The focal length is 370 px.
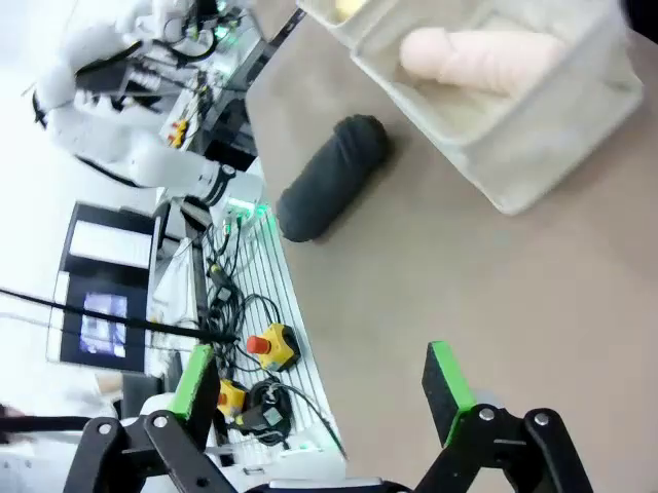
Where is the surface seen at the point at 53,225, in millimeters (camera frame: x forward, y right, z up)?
(2446, -2257, 234)

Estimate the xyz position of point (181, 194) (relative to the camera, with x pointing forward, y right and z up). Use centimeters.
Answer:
(96.0, -40.9, 16.4)

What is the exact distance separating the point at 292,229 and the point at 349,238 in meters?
0.084

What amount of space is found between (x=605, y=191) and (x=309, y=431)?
632 mm

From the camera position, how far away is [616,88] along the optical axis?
0.855ft

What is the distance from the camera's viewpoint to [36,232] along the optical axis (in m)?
2.302

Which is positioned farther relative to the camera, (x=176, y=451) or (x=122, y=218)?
(x=122, y=218)

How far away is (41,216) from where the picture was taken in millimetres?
2399

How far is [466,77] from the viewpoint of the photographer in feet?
1.224

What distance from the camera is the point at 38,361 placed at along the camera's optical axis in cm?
170.4

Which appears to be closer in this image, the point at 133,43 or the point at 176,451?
the point at 176,451

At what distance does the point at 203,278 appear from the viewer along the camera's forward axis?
1.218 metres

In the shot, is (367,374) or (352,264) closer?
(367,374)

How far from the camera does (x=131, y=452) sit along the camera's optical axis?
8.0 centimetres

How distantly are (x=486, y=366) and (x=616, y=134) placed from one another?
26.6cm

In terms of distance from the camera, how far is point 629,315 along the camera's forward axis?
0.780 ft

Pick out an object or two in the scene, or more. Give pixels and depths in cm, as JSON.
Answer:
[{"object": "pink towel", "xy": [483, 61], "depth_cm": 34.0}]

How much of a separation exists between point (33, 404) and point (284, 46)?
7.411 feet
